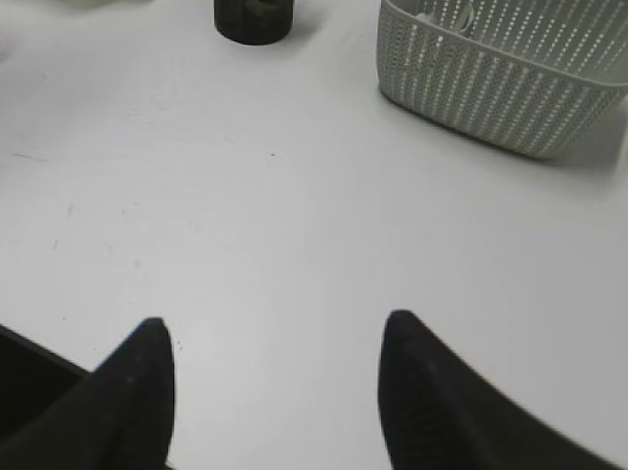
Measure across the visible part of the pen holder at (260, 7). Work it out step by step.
Actual span: about 7.5 cm
Endpoints: (213, 7), (293, 7)
Apparent span = 293 - 213 = 80 px
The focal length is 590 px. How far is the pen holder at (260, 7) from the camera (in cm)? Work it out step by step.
Distance = focal length * actual span / apparent span = 590 * 7.5 / 80 = 55.3 cm
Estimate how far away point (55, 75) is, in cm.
51.5
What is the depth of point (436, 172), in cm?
47.7
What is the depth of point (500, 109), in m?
0.463
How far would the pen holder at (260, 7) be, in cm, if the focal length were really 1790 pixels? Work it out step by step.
Distance = focal length * actual span / apparent span = 1790 * 7.5 / 80 = 167.8 cm
